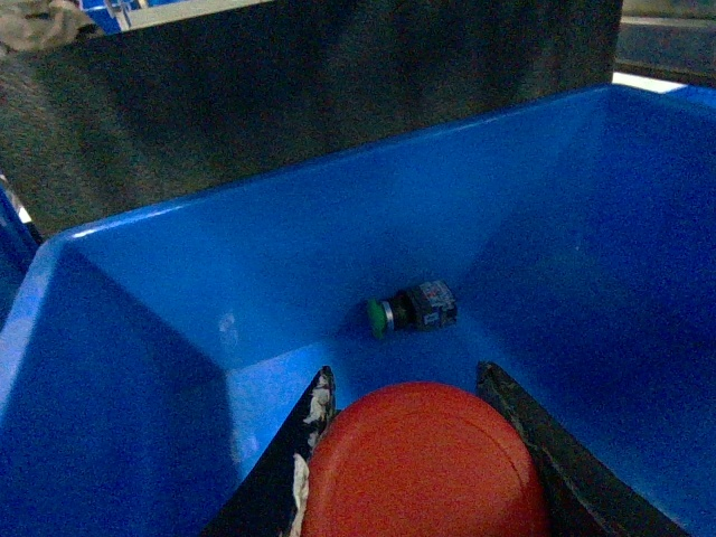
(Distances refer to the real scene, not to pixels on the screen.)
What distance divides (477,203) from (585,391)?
0.17 meters

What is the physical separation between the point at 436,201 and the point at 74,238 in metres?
0.26

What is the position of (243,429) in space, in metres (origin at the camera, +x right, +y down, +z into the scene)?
(-0.096, 0.115, 0.345)

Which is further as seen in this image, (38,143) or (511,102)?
(511,102)

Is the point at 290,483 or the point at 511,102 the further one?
the point at 511,102

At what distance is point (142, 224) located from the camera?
295 mm

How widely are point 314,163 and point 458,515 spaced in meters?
0.28

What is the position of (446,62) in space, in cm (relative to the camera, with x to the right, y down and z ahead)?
(5.7, -15.9, 33.4)

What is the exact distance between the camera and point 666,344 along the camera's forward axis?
0.37 metres

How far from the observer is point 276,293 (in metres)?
0.36

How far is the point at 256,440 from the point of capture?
1.102ft

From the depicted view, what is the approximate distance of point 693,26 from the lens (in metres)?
0.45

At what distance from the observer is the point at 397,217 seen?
36.5 cm

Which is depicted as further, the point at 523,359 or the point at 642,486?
the point at 523,359

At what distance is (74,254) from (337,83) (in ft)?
0.68

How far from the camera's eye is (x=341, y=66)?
1.016 feet

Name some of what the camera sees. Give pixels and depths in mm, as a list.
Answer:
- blue bin [168, 280]: 323 mm
- red button [424, 465]: 69 mm
- green button [411, 310]: 388 mm

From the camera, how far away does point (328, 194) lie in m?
0.33
